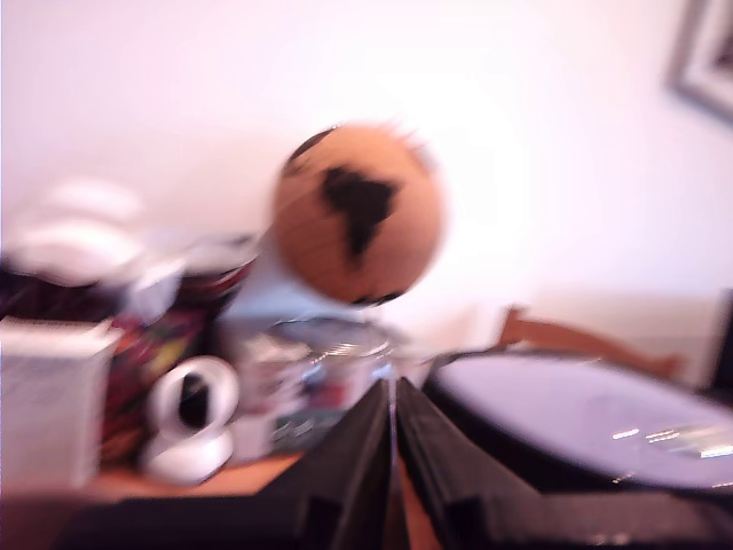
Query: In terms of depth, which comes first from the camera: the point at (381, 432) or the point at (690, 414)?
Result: point at (381, 432)
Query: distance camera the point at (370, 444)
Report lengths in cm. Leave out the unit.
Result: 9.7
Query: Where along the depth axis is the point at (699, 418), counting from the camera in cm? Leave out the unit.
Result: 33.9
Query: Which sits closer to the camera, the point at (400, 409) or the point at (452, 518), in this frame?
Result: point at (452, 518)
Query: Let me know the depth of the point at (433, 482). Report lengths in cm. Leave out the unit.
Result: 8.3
